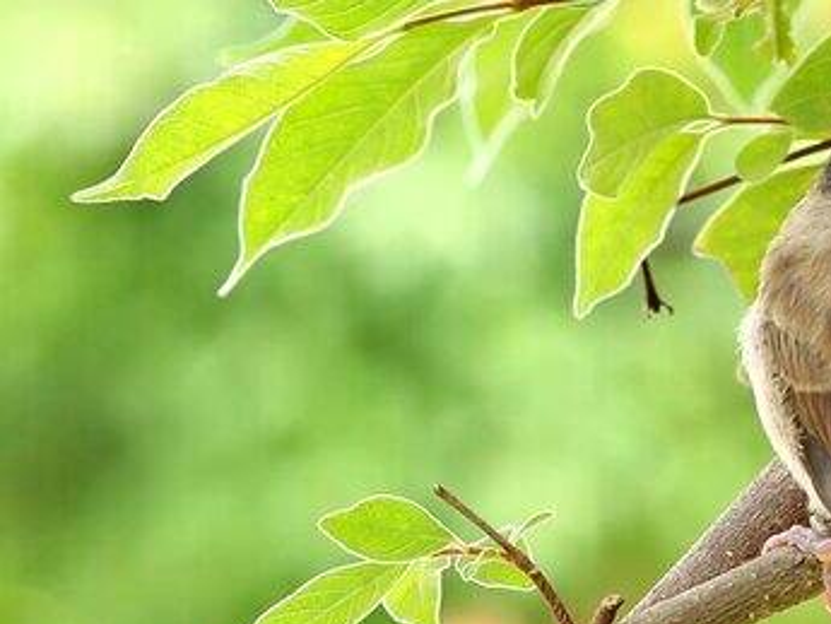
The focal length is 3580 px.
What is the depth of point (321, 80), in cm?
86.5
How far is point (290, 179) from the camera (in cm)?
87.5
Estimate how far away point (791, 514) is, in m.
0.85
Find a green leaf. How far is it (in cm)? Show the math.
Position in the image: (217, 119)
Endpoints: (78, 201), (362, 44)
Size in the image = sqrt((362 - 78)^2 + (201 - 44)^2) = 325 px
True size: about 7.7 cm
Distance from the camera = focal length * true size / size in the image = 3580 * 7.7 / 325 = 84.8 cm
